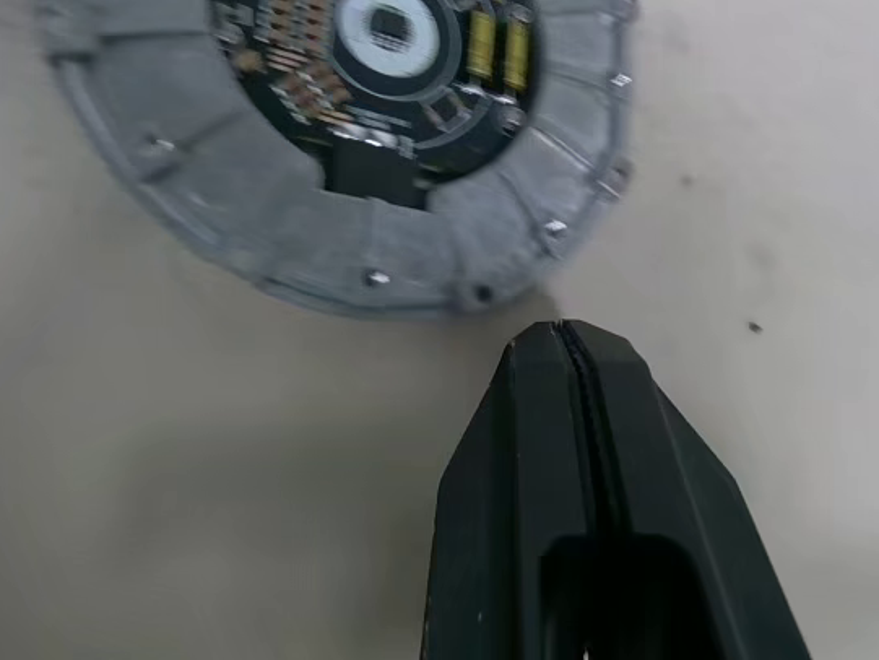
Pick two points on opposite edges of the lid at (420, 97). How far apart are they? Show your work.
Physical size ≈ 8.3 cm
Opposite edges: (65, 97), (629, 97)
Size in pixels = 629 - 65 = 564 px
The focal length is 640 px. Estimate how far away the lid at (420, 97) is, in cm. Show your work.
Distance = focal length · physical size / size in pixels = 640 · 8.3 / 564 = 9.4 cm
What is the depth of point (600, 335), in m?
0.081
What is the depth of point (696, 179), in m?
0.122
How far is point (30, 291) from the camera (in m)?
0.079
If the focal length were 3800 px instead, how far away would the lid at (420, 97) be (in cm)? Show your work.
Distance = focal length · physical size / size in pixels = 3800 · 8.3 / 564 = 55.9 cm
